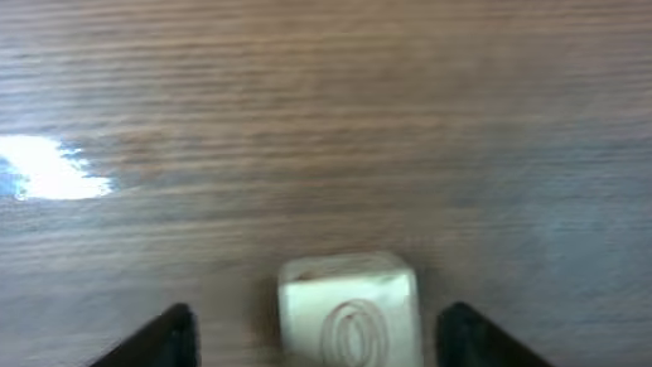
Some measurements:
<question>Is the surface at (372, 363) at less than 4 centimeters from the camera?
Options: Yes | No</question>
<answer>No</answer>
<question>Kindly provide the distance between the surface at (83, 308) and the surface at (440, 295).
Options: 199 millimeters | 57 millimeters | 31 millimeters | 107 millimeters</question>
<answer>107 millimeters</answer>
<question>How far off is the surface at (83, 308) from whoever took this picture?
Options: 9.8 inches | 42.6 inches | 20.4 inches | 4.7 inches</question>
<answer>4.7 inches</answer>
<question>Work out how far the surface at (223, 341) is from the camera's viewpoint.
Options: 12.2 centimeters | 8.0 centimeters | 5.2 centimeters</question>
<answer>12.2 centimeters</answer>
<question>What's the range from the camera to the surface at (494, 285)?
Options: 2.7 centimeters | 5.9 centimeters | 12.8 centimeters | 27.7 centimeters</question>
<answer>12.8 centimeters</answer>
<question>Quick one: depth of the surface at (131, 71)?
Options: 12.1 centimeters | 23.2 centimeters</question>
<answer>12.1 centimeters</answer>
